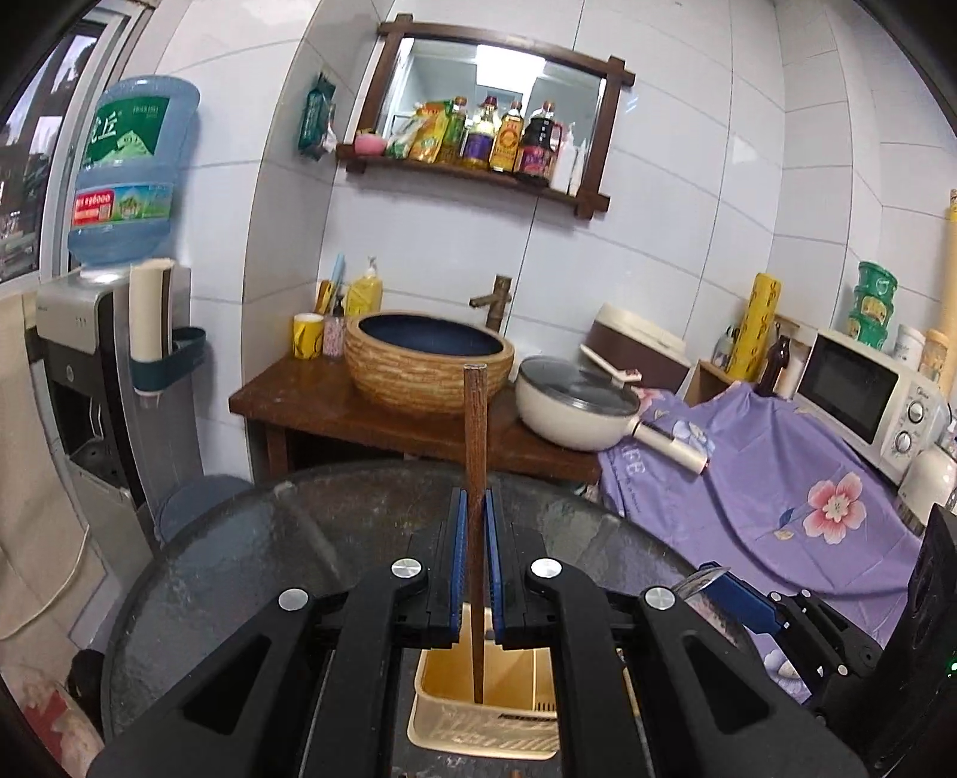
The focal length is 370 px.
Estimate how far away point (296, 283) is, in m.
0.856
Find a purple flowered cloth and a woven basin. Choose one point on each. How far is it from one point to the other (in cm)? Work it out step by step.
Purple flowered cloth: at (785, 506), depth ≈ 59.3 cm
Woven basin: at (407, 360), depth ≈ 65.4 cm
Offset across the image ≈ 88.9 cm
Depth offset = 65.4 - 59.3 = 6.1 cm
Straight-line distance = sqrt(offset across the image^2 + depth offset^2) = sqrt(88.9^2 + 6.1^2) = 89.1 cm
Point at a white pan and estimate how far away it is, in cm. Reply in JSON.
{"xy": [576, 409], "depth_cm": 68.5}
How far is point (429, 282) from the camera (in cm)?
101.4
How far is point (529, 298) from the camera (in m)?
1.039
